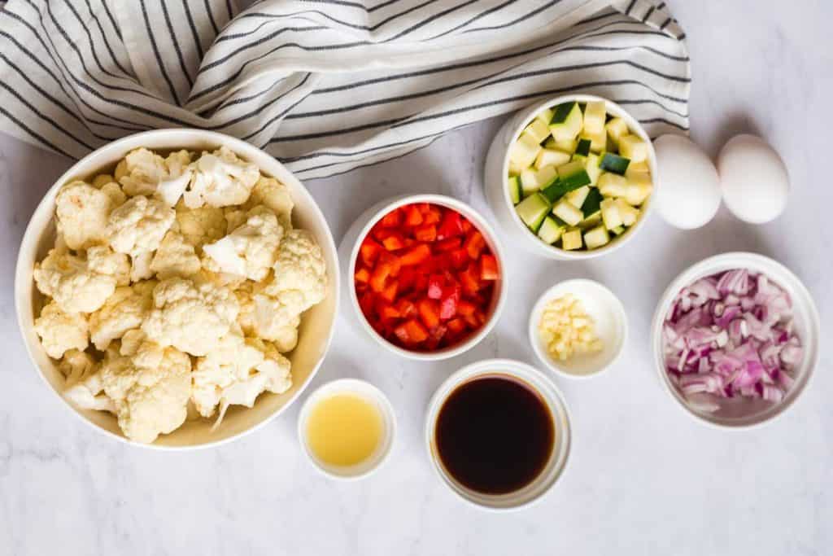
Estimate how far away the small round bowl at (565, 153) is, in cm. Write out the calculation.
Endpoints: (484, 176), (657, 176)
True size ≈ 9.7 cm
Size in pixels = 657 - 484 = 173 px
Focal length ≈ 1290 px
Depth = focal length × true size / size in pixels = 1290 × 9.7 / 173 = 72.3 cm
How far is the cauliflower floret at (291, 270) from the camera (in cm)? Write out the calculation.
Endpoints: (309, 235), (285, 305)
True size ≈ 3.8 cm
Size in pixels = √((309 - 285)² + (305 - 235)²) = 74 px
Depth = focal length × true size / size in pixels = 1290 × 3.8 / 74 = 66.2 cm
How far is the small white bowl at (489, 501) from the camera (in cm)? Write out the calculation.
Endpoints: (498, 358), (498, 510)
True size ≈ 8.8 cm
Size in pixels = 510 - 358 = 152 px
Depth = focal length × true size / size in pixels = 1290 × 8.8 / 152 = 74.7 cm
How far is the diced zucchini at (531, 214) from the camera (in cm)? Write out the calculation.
Endpoints: (546, 198), (523, 222)
True size ≈ 1.9 cm
Size in pixels = √((546 - 523)² + (222 - 198)²) = 33 px
Depth = focal length × true size / size in pixels = 1290 × 1.9 / 33 = 74.3 cm
